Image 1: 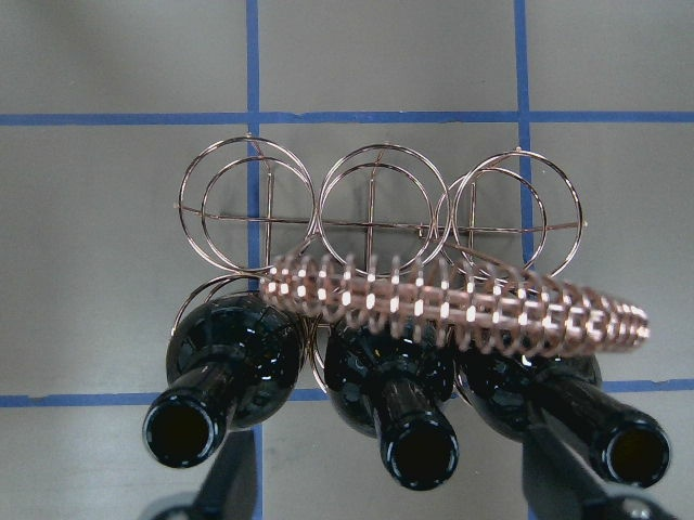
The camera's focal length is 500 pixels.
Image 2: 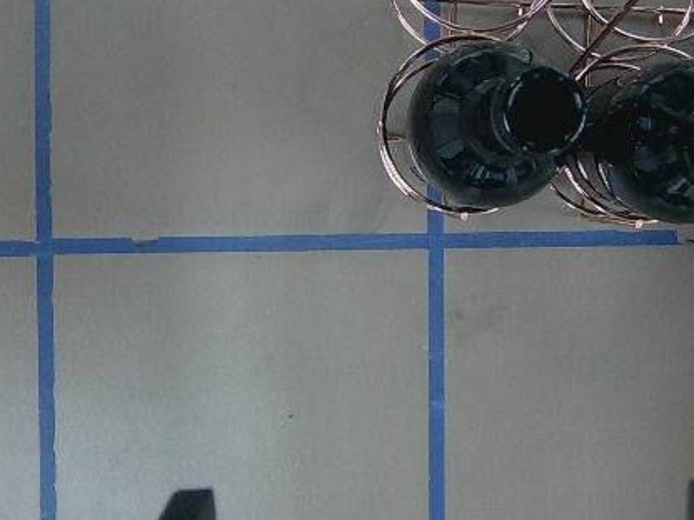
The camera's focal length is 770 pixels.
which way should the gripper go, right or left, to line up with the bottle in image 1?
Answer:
Left.
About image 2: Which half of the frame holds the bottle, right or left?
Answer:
Right.
